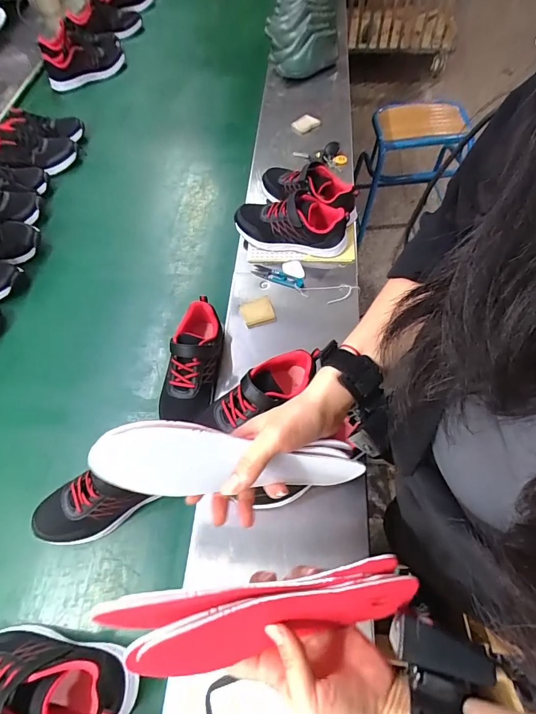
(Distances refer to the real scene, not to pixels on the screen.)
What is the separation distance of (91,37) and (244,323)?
1398mm

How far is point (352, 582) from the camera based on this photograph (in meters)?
0.290

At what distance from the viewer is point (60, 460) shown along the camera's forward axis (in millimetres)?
601

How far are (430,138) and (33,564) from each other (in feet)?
4.884

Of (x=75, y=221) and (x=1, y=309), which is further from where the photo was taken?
(x=75, y=221)

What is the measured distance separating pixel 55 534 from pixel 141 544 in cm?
11.6

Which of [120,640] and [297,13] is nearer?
[120,640]

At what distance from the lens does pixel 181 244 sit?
2.629 feet

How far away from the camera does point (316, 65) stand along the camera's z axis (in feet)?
3.320

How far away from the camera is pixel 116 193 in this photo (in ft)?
3.060

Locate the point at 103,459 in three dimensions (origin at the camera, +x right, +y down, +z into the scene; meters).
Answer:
(-0.125, 0.077, 0.282)

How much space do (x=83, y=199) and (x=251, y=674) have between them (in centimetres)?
101.9

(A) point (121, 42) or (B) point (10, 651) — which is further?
(A) point (121, 42)

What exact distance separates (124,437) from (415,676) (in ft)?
0.938

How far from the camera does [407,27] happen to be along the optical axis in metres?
1.959

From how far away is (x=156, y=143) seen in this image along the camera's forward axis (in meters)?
0.993

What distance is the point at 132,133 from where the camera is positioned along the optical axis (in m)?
1.020

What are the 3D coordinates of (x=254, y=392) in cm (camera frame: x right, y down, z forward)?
(-1.9, 4.8, 50.4)

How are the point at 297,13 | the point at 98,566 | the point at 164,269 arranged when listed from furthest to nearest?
the point at 297,13 → the point at 164,269 → the point at 98,566

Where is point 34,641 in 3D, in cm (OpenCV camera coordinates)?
(-28.9, 35.1, 46.6)

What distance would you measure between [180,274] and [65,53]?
3.199ft

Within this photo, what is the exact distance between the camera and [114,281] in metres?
0.791

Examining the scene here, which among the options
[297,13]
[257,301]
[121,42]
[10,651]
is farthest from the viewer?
[121,42]
